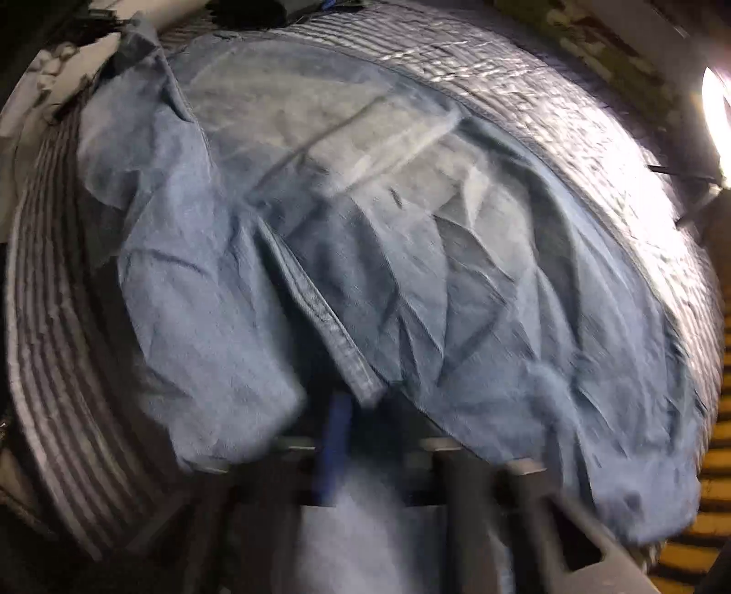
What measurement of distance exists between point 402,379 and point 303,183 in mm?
109

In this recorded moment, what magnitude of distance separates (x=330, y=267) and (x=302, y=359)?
0.138 feet

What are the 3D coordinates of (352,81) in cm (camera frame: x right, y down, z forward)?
(-1.1, -19.0, 16.8)

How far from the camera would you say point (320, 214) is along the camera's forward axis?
0.13 meters

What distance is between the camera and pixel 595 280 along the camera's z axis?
0.14m

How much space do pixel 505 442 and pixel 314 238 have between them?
0.437 feet

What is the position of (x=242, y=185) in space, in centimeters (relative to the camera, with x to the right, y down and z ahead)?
(-6.8, -7.2, 13.3)

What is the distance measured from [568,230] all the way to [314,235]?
16.4 centimetres

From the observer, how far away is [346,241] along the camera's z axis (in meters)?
0.13

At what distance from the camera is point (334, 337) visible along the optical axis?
111 millimetres

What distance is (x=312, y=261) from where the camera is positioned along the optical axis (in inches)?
4.91

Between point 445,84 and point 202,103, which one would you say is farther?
point 445,84

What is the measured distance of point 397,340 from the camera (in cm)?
11.9

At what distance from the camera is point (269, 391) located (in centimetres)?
10.2

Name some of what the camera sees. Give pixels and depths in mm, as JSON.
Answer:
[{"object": "jeans", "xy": [411, 273], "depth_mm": 126}]

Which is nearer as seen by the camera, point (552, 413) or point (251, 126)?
point (552, 413)

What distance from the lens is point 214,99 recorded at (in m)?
0.15

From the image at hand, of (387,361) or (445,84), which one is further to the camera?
(445,84)
